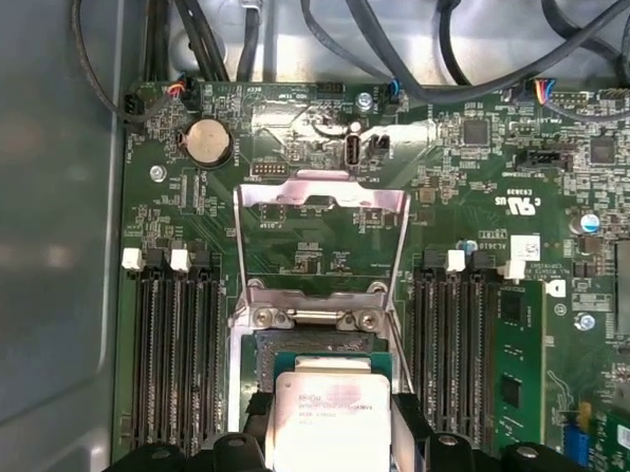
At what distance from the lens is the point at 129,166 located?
19.3 centimetres

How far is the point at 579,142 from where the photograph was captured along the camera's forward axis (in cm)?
19.4

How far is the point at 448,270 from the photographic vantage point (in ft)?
0.572

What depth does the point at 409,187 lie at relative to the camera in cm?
19.3

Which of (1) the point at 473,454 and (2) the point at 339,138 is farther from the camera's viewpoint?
(2) the point at 339,138

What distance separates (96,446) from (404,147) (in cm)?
19.1

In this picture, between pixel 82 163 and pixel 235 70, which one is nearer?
pixel 82 163

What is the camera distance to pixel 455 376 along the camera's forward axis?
0.183 meters

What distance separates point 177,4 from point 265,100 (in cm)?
7.1

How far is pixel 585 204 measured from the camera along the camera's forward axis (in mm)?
192

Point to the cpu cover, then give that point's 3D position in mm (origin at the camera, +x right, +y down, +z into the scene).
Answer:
(321, 189), at (2, -16, 144)

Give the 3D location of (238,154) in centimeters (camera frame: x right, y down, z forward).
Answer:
(-3.5, -3.7, 19.4)

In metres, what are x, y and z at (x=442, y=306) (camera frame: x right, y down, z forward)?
(0.056, 0.031, 0.186)

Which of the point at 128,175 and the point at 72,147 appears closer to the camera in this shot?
the point at 72,147

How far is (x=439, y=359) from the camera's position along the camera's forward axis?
0.184 m

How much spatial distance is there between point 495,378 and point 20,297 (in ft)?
0.595

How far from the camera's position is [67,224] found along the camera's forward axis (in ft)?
0.507

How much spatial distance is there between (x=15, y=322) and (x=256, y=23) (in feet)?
0.564
